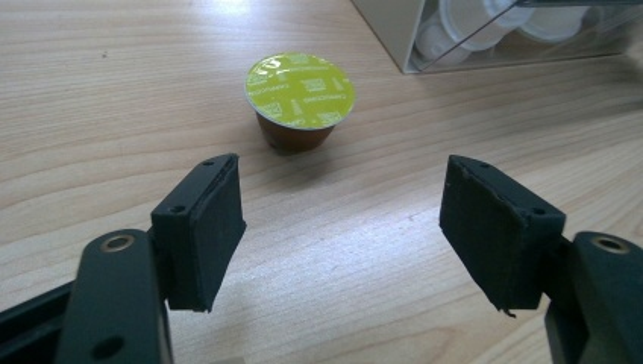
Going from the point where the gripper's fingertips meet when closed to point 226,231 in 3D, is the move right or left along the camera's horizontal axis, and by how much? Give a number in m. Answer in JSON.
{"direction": "left", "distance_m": 0.032}

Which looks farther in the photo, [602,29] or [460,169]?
[602,29]

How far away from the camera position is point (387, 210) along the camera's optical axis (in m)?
0.171

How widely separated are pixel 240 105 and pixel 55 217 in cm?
10.5

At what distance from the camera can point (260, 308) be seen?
13.4 centimetres

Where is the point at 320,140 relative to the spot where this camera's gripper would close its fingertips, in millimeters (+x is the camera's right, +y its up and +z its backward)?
(-5, 17, -63)

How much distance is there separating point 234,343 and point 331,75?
0.423ft

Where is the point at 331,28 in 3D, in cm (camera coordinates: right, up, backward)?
(0.8, 12.0, -25.5)

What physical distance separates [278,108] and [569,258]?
118 mm

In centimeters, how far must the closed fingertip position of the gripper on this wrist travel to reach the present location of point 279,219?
6.0

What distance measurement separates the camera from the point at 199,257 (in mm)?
74

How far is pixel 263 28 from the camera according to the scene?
0.240 meters

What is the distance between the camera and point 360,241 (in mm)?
158

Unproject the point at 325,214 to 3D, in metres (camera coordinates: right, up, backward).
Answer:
(0.002, -0.016, -0.164)

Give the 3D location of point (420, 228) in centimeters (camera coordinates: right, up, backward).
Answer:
(5.1, -2.4, -16.8)

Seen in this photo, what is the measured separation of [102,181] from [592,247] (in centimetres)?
18.0

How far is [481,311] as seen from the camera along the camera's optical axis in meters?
0.149

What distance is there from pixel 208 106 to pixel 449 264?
155 millimetres

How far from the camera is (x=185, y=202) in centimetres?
7.5

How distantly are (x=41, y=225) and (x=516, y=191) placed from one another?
176mm

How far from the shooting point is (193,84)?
0.197 meters

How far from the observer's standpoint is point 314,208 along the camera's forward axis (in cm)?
16.4

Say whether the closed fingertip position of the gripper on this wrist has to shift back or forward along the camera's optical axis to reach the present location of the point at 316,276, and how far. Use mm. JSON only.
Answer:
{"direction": "forward", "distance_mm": 38}

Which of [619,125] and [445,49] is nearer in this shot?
[445,49]

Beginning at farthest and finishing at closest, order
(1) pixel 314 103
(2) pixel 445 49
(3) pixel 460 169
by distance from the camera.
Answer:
(2) pixel 445 49, (1) pixel 314 103, (3) pixel 460 169

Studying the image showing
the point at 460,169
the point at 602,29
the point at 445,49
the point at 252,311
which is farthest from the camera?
the point at 602,29
